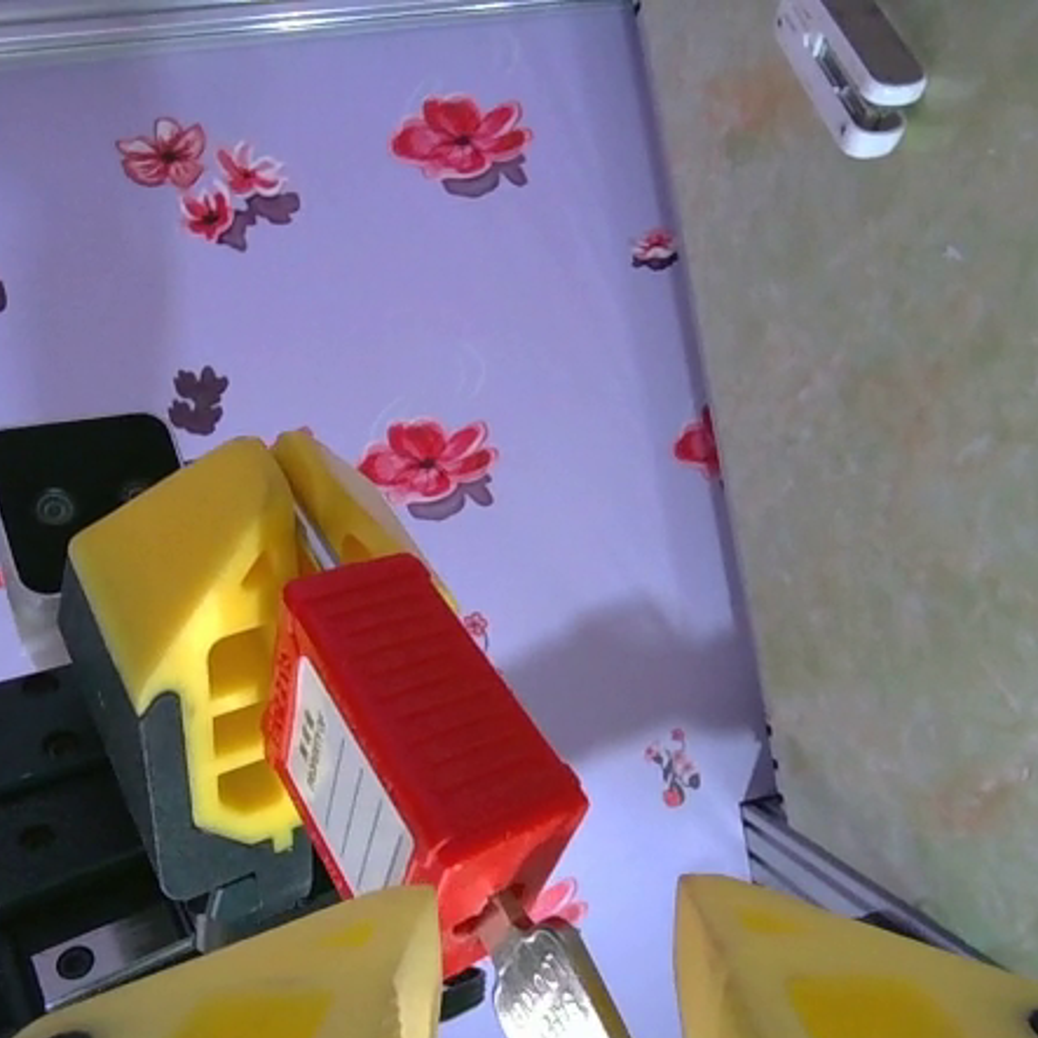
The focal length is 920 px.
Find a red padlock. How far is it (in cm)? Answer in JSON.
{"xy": [420, 774], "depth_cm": 10.2}
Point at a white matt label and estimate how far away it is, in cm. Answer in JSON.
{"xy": [362, 830], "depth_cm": 11.2}
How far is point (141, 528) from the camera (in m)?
0.136
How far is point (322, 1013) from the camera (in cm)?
6.8
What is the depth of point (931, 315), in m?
0.431
